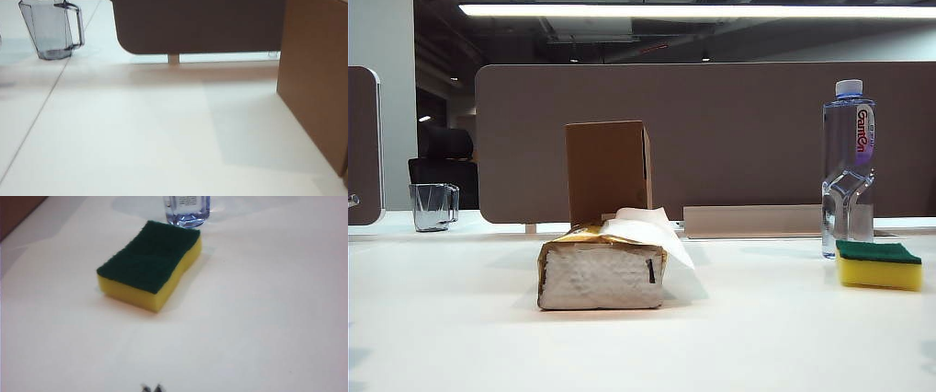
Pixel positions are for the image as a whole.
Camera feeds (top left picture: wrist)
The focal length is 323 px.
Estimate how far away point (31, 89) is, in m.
0.53
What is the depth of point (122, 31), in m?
0.60
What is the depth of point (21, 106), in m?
0.48
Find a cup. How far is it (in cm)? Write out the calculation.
Pixel: (52, 26)
Endpoints: (29, 33), (82, 16)
Apparent size = √((82 - 29)² + (33 - 16)²) = 56 px
Actual size ≈ 10.4 cm
Depth = focal length · actual size / apparent size = 323 · 10.4 / 56 = 60.0 cm
